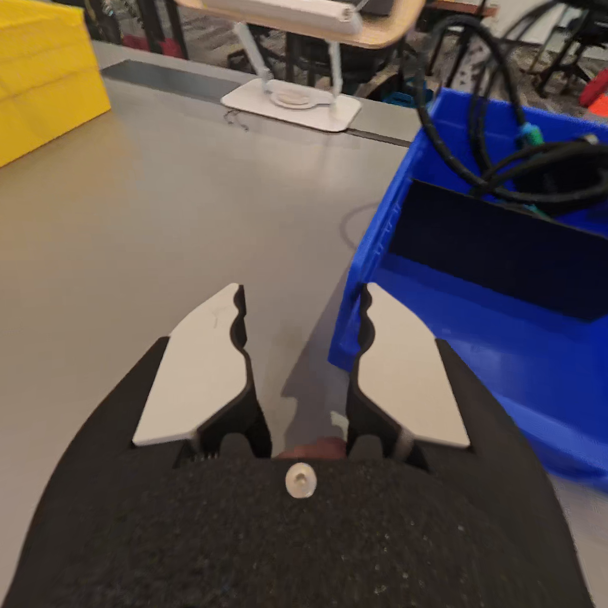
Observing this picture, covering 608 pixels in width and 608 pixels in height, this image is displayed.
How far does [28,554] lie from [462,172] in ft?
0.891

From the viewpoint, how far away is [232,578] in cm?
3.8

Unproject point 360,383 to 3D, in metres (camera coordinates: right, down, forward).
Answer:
(0.016, 0.023, 0.073)

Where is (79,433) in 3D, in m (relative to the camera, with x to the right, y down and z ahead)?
(-0.053, 0.031, 0.060)

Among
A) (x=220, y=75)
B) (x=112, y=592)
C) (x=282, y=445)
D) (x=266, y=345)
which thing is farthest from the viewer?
(x=220, y=75)

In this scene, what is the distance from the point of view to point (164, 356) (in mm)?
82

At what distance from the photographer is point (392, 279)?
9.41 inches

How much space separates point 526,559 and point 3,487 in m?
0.223

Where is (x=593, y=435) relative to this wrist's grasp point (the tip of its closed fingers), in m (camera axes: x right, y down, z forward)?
(0.199, 0.100, 0.031)

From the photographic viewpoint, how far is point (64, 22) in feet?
0.994

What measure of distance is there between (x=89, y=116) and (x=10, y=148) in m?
0.122

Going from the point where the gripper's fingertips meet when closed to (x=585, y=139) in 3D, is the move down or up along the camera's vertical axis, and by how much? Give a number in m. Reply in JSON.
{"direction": "up", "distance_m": 0.128}

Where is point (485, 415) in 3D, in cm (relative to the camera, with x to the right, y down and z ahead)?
(4.7, 2.9, 6.5)

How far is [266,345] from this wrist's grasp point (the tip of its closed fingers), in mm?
71

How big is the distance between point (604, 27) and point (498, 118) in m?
4.743

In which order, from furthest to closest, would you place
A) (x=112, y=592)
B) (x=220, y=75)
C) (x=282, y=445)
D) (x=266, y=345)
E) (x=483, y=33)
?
(x=220, y=75), (x=483, y=33), (x=266, y=345), (x=282, y=445), (x=112, y=592)

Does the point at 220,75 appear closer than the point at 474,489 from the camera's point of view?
No

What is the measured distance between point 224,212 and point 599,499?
36.6cm

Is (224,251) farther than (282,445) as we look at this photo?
Yes

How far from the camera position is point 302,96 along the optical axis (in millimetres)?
464

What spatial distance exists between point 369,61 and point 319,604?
193.1 cm

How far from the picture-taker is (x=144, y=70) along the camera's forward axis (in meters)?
0.502

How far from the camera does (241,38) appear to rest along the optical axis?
38.6cm

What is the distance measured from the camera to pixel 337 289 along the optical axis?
0.231 m

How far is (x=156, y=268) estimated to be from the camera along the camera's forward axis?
0.227m

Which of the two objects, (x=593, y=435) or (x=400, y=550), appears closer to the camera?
(x=400, y=550)

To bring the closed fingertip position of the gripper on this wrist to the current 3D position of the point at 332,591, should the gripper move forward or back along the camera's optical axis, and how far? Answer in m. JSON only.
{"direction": "back", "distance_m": 0.106}
